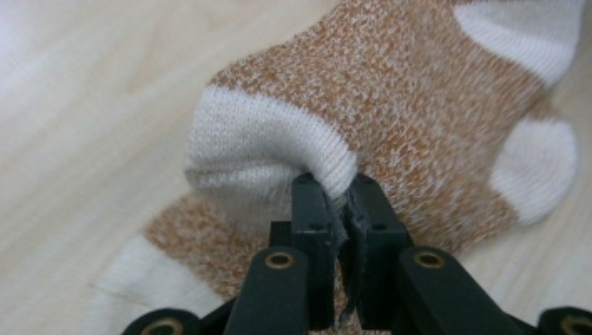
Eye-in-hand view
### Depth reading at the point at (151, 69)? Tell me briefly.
Estimated at 18.4 centimetres.

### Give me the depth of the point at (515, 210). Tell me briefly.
The depth is 15.6 centimetres.

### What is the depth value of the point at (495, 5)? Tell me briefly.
17.7 centimetres.

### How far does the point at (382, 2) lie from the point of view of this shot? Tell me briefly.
About 15.1 centimetres from the camera.

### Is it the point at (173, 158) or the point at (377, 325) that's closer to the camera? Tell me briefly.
I'd say the point at (377, 325).

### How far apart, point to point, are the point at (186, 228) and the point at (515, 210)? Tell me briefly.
My estimate is 14.1 centimetres.

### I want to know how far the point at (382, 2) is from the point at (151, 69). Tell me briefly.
Around 11.5 centimetres.

